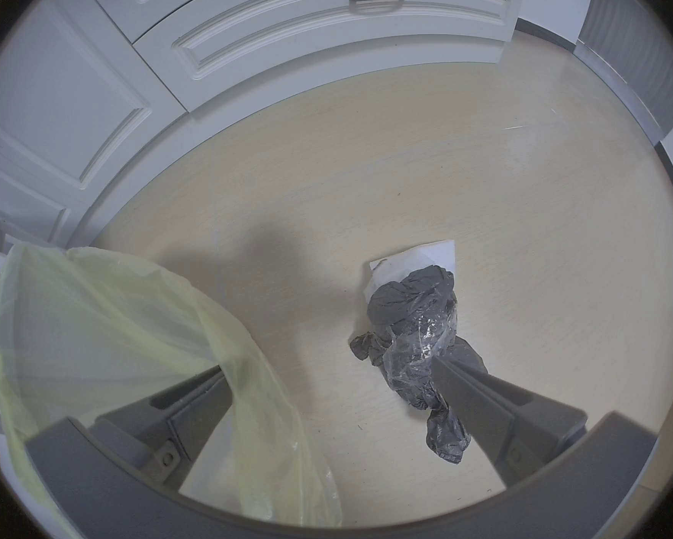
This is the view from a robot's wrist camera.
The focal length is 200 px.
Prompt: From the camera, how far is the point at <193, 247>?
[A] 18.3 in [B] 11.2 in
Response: [B]

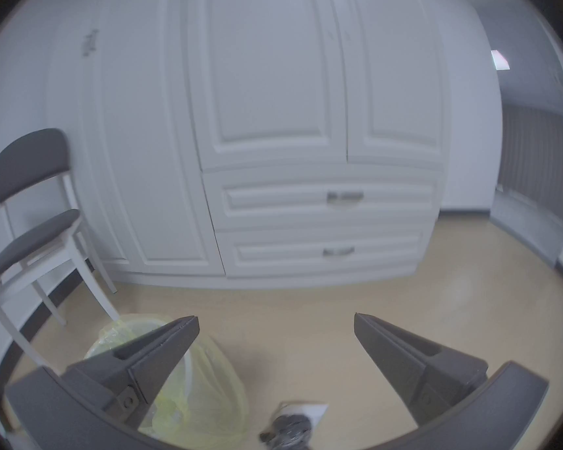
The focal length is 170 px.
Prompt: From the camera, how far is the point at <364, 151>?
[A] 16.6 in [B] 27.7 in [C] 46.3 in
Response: [A]

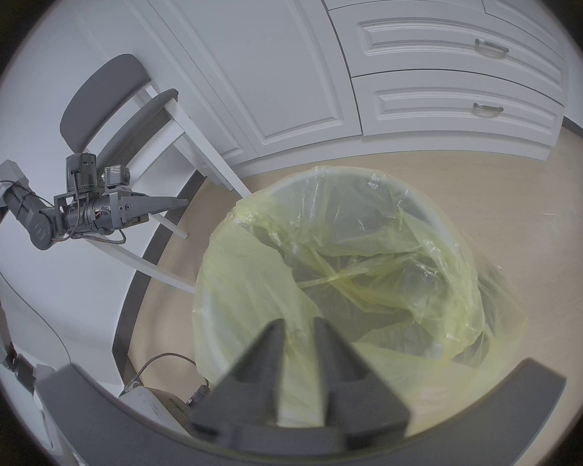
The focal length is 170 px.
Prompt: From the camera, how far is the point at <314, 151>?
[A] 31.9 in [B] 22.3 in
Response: [B]

